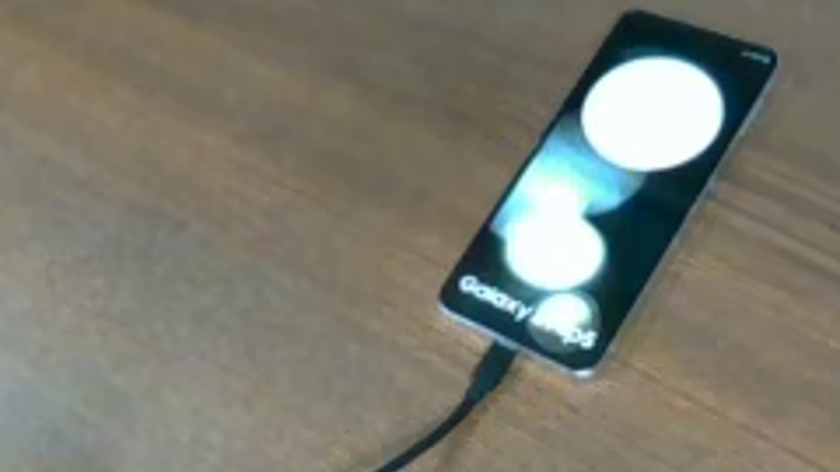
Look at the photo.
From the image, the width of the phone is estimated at 70 mm.
